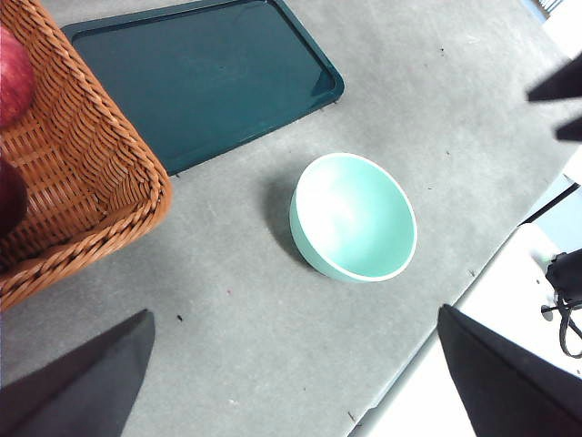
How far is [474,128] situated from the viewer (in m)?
0.58

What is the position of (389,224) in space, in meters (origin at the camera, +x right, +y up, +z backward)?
(0.089, -0.005, -0.398)

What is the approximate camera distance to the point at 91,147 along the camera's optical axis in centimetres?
30.0

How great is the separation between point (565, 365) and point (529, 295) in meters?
0.08

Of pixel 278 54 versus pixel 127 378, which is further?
pixel 278 54

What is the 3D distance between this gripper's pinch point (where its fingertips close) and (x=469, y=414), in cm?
5.0

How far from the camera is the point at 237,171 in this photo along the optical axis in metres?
0.39

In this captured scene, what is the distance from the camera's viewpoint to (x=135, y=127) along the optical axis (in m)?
0.36

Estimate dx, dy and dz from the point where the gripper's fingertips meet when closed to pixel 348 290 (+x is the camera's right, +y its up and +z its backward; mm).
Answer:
(47, -38, -265)

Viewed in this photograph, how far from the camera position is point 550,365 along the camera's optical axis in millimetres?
86

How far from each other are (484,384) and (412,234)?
291mm

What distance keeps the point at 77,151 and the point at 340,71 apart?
12.69 inches

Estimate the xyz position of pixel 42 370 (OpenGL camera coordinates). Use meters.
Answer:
(-0.053, -0.032, -0.087)

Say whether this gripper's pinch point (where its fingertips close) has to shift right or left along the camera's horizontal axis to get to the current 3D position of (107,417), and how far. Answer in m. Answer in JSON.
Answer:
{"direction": "left", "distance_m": 0.046}

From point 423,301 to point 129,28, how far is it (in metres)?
0.39

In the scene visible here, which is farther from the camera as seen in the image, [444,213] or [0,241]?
[444,213]

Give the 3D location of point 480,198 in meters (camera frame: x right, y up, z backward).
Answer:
(0.230, 0.025, -0.522)

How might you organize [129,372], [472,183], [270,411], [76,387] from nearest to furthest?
[76,387], [129,372], [270,411], [472,183]

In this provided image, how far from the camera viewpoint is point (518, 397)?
0.275 ft

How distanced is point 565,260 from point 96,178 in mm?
506

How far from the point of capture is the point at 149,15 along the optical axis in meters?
0.41

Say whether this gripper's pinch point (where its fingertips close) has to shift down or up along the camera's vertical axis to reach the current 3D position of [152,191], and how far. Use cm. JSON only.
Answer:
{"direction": "up", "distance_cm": 4.8}

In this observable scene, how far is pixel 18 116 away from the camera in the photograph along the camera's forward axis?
0.29m

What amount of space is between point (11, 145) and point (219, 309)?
19.6 cm

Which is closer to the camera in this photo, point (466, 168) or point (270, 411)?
point (270, 411)

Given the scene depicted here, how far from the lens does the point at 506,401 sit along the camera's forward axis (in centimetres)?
8.8

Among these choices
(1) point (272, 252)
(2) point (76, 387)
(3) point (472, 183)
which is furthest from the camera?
(3) point (472, 183)
